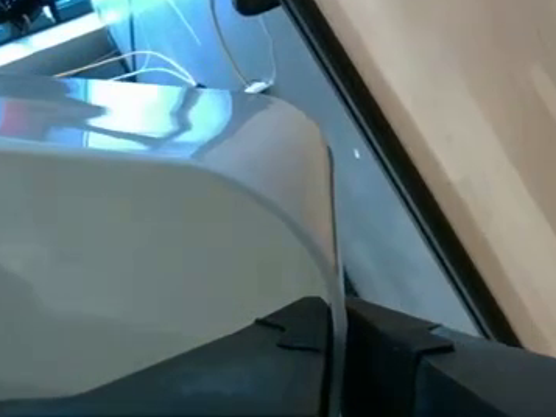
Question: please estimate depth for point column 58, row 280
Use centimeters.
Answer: From the lens, point column 58, row 280 is about 18.0 cm away.

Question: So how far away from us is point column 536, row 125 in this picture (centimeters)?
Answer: The range from the camera to point column 536, row 125 is 31.7 cm.

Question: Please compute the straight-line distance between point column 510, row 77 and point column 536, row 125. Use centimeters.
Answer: The straight-line distance between point column 510, row 77 and point column 536, row 125 is 3.5 cm.

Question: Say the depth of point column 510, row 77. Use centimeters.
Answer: Looking through the camera, point column 510, row 77 is about 31.8 cm away.

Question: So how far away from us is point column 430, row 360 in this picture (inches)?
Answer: The range from the camera to point column 430, row 360 is 2.5 in.

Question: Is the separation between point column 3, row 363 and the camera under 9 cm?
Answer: no

